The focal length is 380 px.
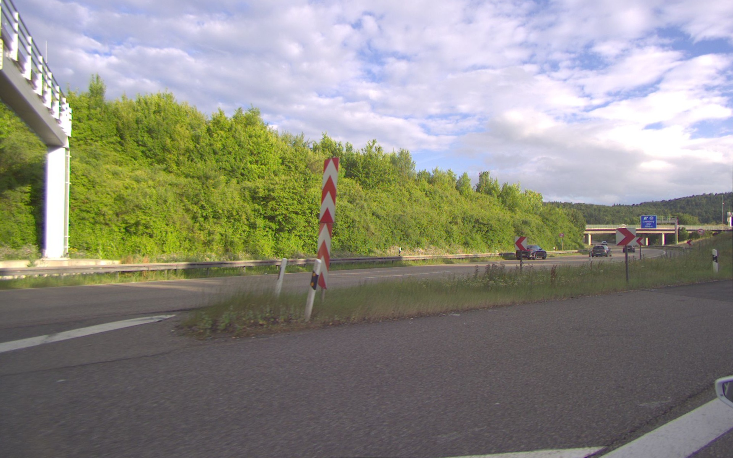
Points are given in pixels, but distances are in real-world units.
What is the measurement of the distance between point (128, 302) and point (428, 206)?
38.1m

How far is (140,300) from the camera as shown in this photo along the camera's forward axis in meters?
8.74

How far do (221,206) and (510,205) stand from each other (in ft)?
199

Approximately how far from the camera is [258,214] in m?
27.9

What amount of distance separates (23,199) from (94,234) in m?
4.06

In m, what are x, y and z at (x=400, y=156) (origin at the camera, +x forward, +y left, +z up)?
(55.13, -4.53, 10.58)

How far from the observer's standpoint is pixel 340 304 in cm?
652

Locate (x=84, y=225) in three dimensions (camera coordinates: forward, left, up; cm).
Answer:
(2128, 1613, 33)

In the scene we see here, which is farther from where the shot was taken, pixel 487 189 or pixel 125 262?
pixel 487 189

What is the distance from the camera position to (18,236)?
18.9m

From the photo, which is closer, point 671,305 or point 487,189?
point 671,305

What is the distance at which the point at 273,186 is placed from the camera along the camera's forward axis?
2763 centimetres

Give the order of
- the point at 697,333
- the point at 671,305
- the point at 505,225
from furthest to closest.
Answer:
the point at 505,225
the point at 671,305
the point at 697,333

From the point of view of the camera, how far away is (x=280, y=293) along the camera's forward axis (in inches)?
272

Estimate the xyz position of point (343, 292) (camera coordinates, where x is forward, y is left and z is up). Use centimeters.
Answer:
(749, 51, -117)

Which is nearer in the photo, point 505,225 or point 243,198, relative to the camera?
point 243,198

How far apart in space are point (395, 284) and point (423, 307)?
136 centimetres

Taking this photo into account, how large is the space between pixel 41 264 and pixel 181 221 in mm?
8075

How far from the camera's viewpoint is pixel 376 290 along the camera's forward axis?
7877 millimetres

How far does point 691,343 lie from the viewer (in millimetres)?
5240

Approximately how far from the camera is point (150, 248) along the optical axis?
21771 millimetres

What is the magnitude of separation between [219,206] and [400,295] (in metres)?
20.9

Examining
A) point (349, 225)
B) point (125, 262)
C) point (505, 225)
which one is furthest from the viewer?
point (505, 225)
